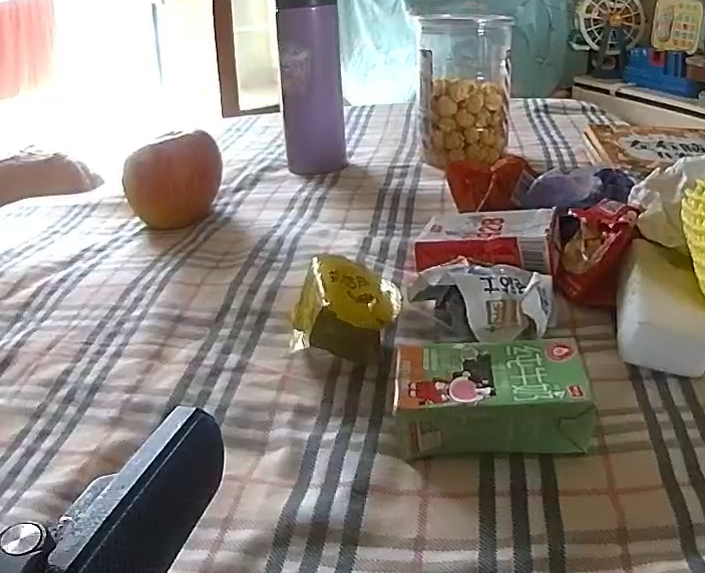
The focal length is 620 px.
How far is point 111,111 to point 138,98 (centimeters)?
=> roughly 20.1 centimetres
How far is point 205,361 to point 293,166 (centimeters)?
=> roughly 32.0 centimetres
How far is point 265,319 to point 211,71 (centimeters)?
=> roughly 261.2 centimetres
Tell me the distance between the camera and point 138,98. Measure in centimeters.
=> 371.9 centimetres.
Depth reading at point 205,361 (centimeters)?
=> Depth: 33.7 centimetres.
Give me the range from the camera to point 211,71. Measure in centimeters.
=> That's 270.3 centimetres.
